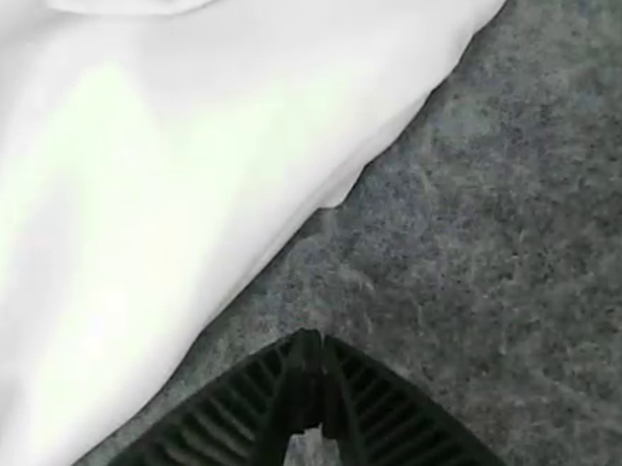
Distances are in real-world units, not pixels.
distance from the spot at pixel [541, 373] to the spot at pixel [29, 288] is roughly 11.0 centimetres
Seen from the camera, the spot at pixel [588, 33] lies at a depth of 13.1 centimetres.
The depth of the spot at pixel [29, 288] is 14.4 centimetres.
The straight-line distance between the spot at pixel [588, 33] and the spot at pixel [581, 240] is 4.4 centimetres.
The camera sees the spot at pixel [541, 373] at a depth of 12.4 centimetres.
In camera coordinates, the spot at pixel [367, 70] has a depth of 13.4 centimetres.
